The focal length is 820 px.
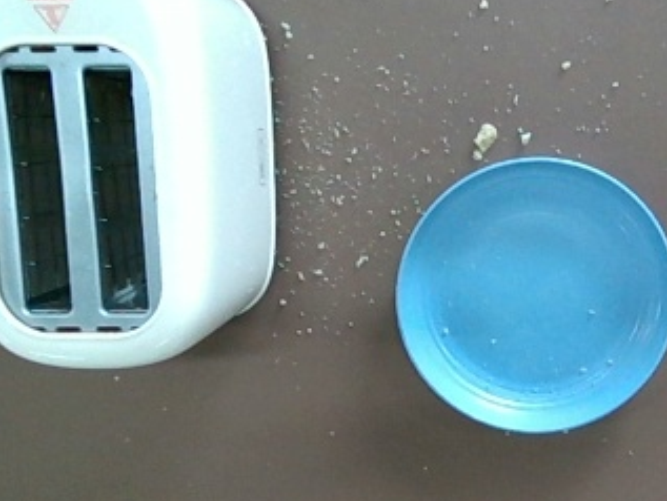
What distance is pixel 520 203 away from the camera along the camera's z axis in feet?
1.835

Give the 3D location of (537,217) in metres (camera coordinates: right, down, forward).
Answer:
(0.143, -0.023, 0.561)

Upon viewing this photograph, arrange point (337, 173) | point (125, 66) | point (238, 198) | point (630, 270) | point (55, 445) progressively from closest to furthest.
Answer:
point (125, 66) < point (238, 198) < point (630, 270) < point (337, 173) < point (55, 445)

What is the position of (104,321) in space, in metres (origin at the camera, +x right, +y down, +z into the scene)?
(-0.120, 0.038, 0.461)

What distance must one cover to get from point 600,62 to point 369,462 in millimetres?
340

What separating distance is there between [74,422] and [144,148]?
0.298 m

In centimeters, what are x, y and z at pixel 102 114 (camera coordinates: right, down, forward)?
(-11.8, -7.1, 45.4)

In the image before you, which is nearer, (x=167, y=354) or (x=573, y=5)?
(x=167, y=354)

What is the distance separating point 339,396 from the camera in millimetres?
616

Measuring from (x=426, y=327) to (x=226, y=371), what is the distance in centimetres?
15.5

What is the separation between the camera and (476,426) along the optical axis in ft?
1.976

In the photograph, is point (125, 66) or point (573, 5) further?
point (573, 5)

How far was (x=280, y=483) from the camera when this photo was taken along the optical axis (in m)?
0.635

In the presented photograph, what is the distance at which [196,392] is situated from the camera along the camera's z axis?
24.96 inches

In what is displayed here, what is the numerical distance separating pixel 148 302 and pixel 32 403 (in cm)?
24.4

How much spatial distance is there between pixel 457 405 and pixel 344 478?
0.376 feet

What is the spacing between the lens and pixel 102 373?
0.643m

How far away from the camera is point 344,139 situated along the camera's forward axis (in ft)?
1.921

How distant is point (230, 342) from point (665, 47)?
0.378 metres

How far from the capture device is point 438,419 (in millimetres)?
607

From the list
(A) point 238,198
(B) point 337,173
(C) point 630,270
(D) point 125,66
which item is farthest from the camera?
(B) point 337,173

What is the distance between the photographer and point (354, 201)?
591mm
